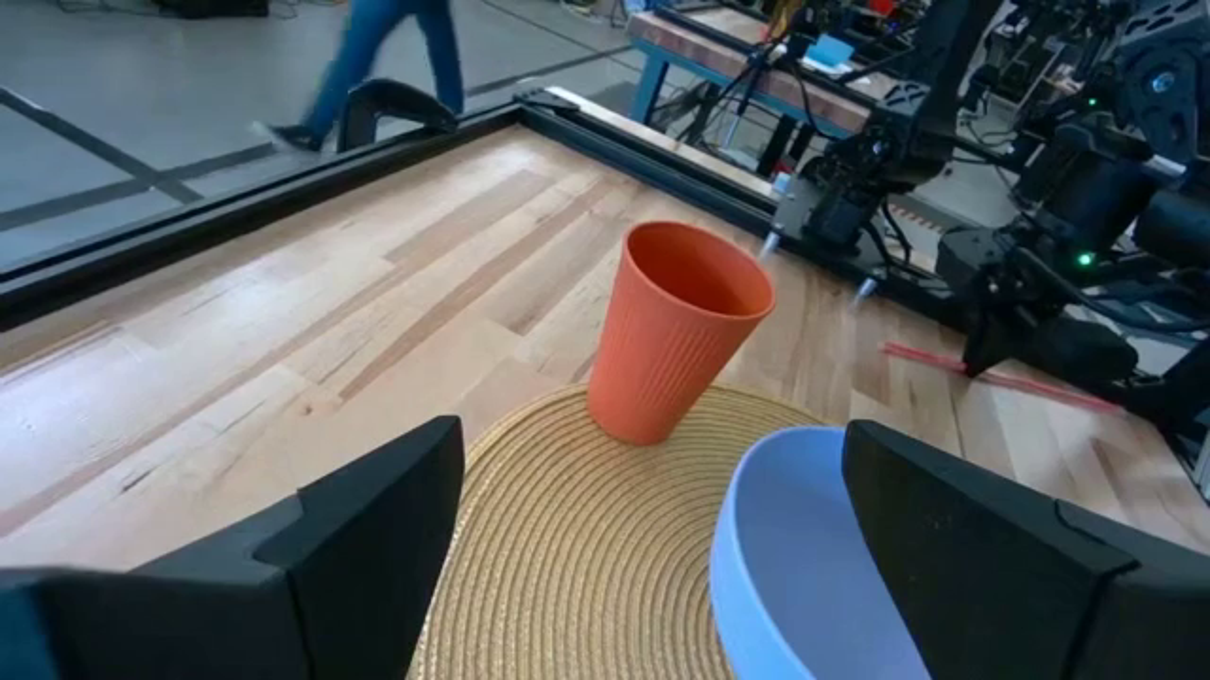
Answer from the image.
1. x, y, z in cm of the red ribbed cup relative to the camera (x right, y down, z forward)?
3.7, -5.4, 35.0
